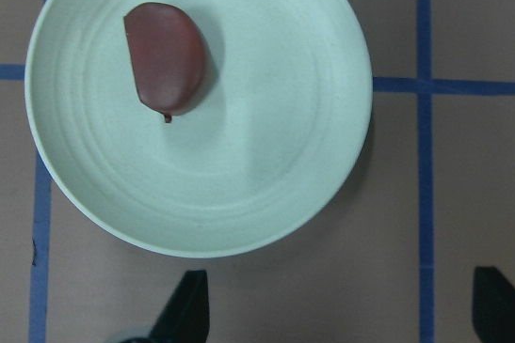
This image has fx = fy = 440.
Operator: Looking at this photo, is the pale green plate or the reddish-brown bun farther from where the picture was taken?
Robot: pale green plate
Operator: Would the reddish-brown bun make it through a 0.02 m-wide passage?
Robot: no
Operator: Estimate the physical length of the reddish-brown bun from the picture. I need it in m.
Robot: 0.061
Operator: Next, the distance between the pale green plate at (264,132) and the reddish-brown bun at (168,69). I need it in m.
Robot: 0.071
